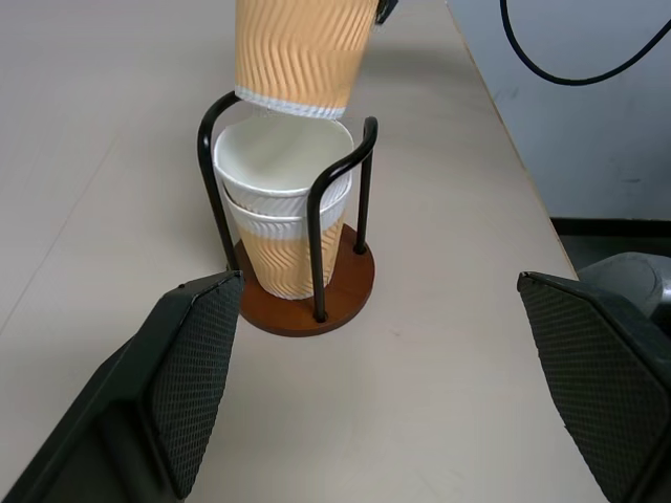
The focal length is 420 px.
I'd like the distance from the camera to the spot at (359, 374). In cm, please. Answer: Roughly 25.9 cm from the viewpoint.
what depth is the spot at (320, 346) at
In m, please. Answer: It's about 0.271 m away.
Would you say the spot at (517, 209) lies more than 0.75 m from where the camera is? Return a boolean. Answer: false
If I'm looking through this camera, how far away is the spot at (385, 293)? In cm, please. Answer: Around 29.8 cm.
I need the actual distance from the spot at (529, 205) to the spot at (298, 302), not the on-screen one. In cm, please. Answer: That's roughly 21.9 cm.
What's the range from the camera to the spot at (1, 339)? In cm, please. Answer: That's 27.0 cm.
